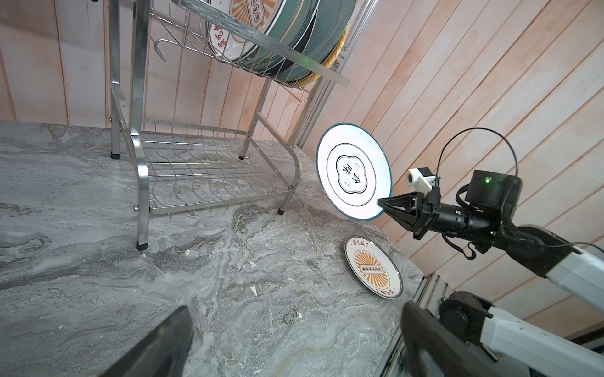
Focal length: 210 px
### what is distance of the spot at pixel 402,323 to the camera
94 millimetres.

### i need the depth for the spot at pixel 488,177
375 millimetres.

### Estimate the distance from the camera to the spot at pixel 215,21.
205 millimetres.

